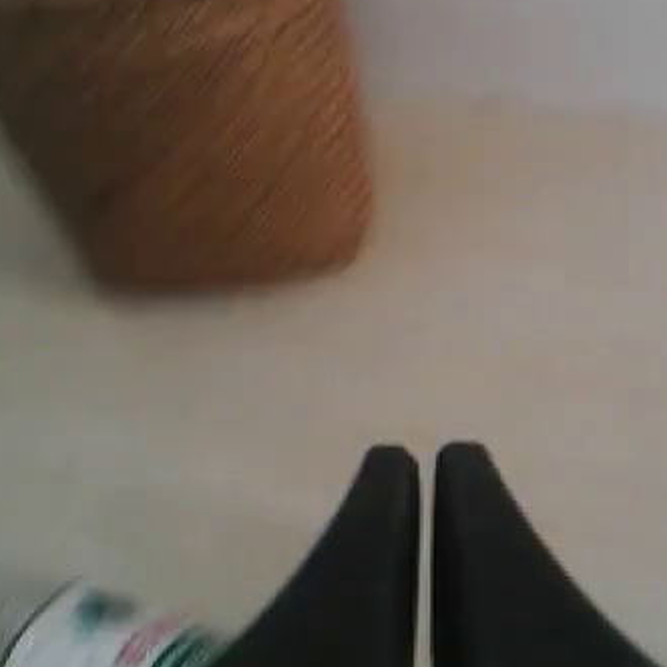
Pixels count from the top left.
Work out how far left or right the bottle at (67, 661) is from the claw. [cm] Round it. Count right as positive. -12
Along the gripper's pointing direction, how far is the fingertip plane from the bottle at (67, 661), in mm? 175
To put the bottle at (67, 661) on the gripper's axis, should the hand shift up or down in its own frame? down
